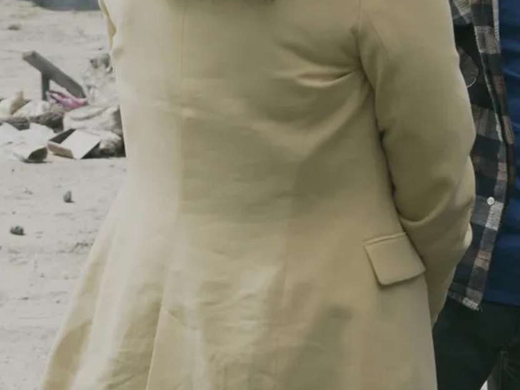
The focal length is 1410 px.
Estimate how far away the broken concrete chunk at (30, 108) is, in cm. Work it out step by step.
Endpoints: (16, 110), (48, 110)
Physical size ≈ 20.8 cm
Size in the image = 48 - 16 = 32 px
Depth = focal length · physical size / size in the image = 1410 · 20.8 / 32 = 916.5 cm
